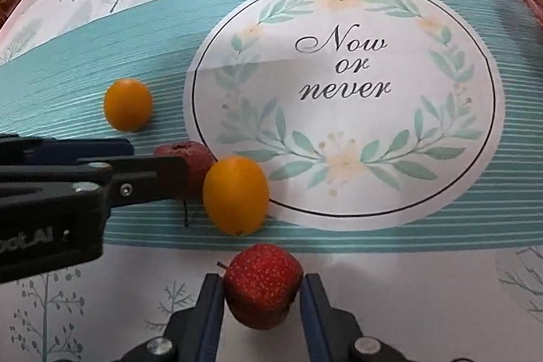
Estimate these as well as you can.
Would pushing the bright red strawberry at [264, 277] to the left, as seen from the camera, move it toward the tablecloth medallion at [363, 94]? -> No
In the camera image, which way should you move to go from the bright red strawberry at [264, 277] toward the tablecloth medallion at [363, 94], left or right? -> Right
